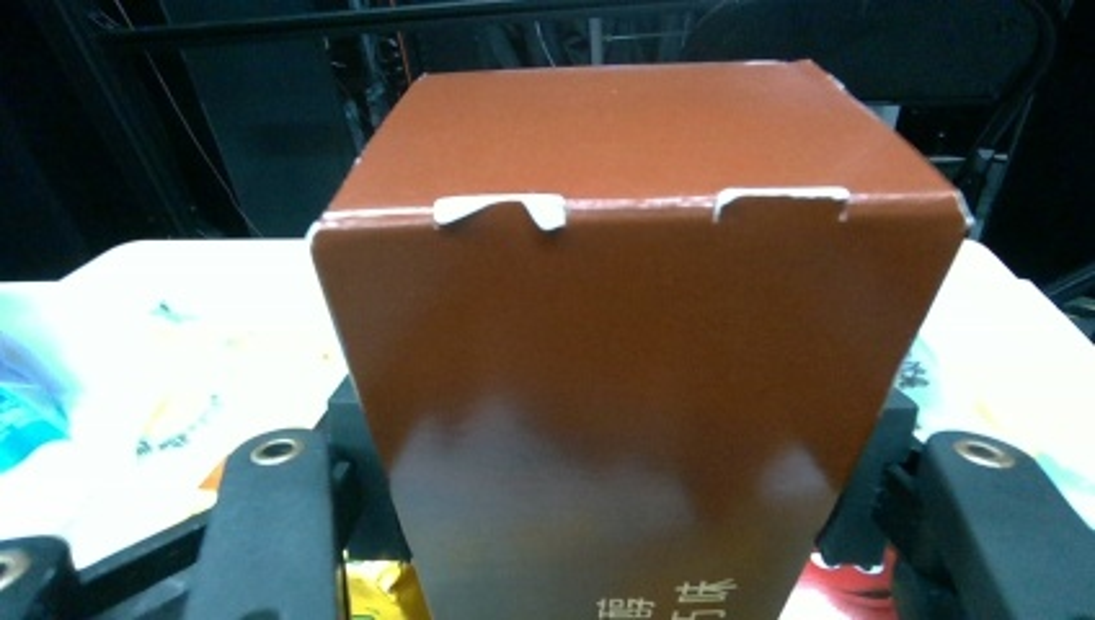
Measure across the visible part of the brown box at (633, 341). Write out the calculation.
True size ≈ 5.5 cm
Edges: (342, 341), (910, 341)
Apparent size = 910 − 342 = 568 px
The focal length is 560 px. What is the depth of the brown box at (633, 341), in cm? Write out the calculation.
Distance from the camera = focal length × true size ÷ apparent size = 560 × 5.5 ÷ 568 = 5.4 cm
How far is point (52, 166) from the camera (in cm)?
121.8
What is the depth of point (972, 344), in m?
0.32
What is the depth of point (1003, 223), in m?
0.88
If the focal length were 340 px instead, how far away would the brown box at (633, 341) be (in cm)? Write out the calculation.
Distance from the camera = focal length × true size ÷ apparent size = 340 × 5.5 ÷ 568 = 3.3 cm
